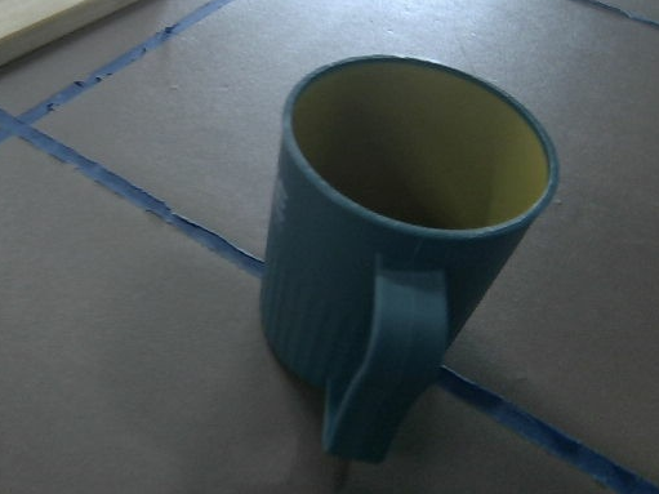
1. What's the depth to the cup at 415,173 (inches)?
9.1in.
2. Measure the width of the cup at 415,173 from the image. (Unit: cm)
7.3cm.
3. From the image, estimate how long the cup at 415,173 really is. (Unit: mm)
121mm.
